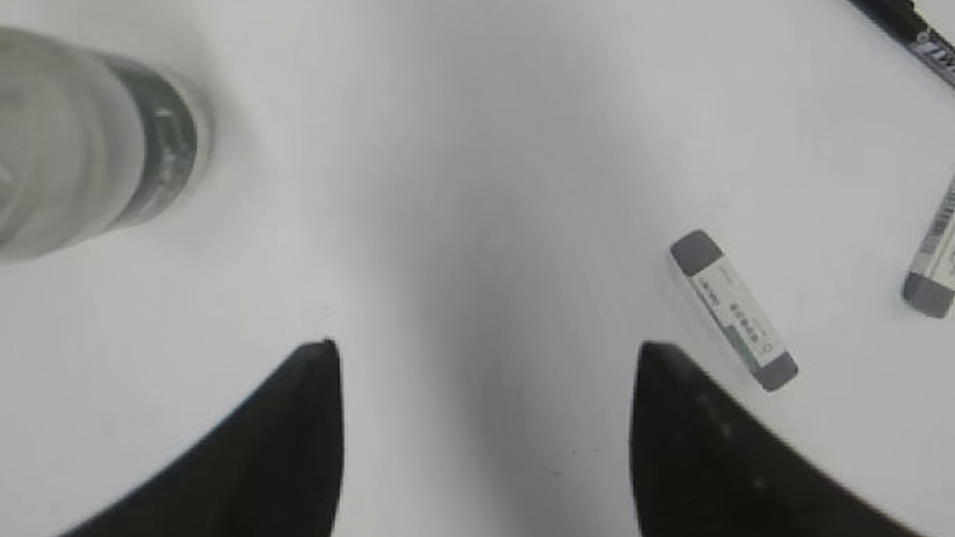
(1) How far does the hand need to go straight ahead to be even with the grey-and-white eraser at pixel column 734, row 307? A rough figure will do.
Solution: 18 centimetres
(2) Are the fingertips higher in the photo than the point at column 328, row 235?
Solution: No
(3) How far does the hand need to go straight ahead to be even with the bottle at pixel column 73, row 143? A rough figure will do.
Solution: 7 centimetres
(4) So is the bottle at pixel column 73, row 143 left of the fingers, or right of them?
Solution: Left
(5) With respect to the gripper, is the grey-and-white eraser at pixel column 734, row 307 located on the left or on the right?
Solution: Right
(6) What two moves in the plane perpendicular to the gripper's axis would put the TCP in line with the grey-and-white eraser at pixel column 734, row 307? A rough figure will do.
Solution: Right: 10 centimetres; down: 8 centimetres
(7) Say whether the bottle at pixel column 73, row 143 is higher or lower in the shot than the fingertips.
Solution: Higher
